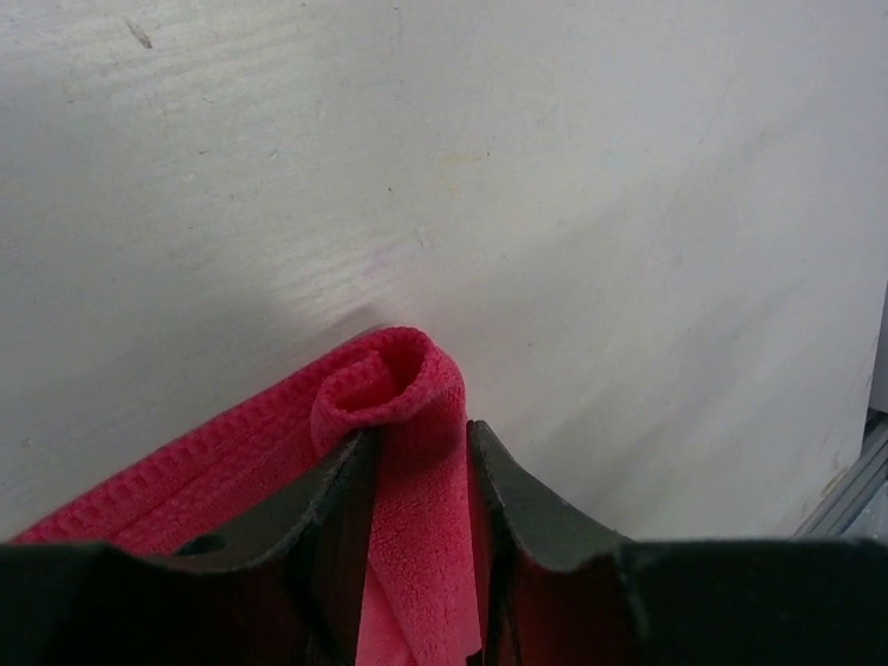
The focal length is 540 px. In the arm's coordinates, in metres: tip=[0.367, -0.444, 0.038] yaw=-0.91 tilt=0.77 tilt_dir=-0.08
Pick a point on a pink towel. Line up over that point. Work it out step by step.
Pink towel: pixel (390, 378)
Spot straight below the gripper: (421, 425)
Error right in the image ~ -0.003 m
Error up in the image ~ 0.010 m
Image right, in the arm's axes = (cos(yaw), sin(yaw)) = (cos(-0.91), sin(-0.91)) = (0.614, -0.790)
Image up, in the arm's axes = (-sin(yaw), cos(yaw)) = (0.790, 0.614)
Move = error right * image right + error up * image up = -0.003 * (0.614, -0.790) + 0.010 * (0.790, 0.614) = (0.006, 0.009) m
Target = tip + move = (0.367, -0.444) + (0.006, 0.009) = (0.373, -0.435) m
Distance to move = sqrt(0.006**2 + 0.009**2) = 0.011 m
Already lined up (within 0.02 m)? 0.011 < 0.02, so yes
